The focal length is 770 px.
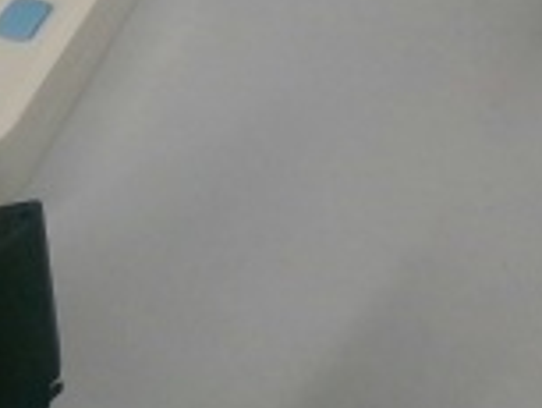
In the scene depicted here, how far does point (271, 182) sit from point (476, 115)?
0.084 meters

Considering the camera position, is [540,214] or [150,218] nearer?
[150,218]

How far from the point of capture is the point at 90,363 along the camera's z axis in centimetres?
20.2

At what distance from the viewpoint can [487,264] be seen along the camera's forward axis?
9.28 inches

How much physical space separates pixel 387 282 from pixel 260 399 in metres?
0.053

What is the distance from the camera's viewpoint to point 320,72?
27.3 centimetres

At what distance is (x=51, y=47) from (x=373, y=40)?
0.121 m

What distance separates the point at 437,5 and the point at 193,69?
0.352ft

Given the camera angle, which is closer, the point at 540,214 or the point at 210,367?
the point at 210,367

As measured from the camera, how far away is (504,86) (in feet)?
0.929

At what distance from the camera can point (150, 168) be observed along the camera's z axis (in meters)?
0.239

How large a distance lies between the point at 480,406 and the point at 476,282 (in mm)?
40

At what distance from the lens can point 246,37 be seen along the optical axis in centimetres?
27.9

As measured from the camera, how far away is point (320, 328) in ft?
0.707

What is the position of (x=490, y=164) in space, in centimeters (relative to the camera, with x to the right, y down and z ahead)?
(7.6, -1.3, 25.9)

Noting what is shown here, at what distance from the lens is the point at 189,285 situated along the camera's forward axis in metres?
0.218

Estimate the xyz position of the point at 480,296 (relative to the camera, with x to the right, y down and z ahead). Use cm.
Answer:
(6.3, 2.8, 22.8)

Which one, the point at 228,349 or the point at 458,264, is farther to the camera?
the point at 458,264

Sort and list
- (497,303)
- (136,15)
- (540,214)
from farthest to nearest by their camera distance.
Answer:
1. (136,15)
2. (540,214)
3. (497,303)

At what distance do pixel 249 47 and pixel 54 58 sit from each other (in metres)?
0.078

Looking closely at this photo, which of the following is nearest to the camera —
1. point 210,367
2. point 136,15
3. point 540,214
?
point 210,367

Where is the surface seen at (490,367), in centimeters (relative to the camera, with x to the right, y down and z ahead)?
(6.3, 4.6, 21.5)

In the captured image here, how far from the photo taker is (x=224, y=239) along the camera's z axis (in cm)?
22.8
